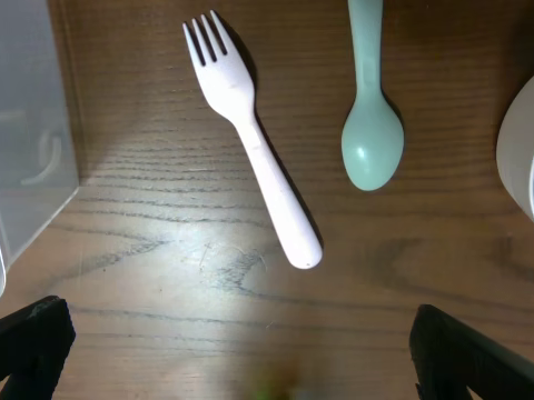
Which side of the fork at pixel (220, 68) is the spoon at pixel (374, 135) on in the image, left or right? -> right
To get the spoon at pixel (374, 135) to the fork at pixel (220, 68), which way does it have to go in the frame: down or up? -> up
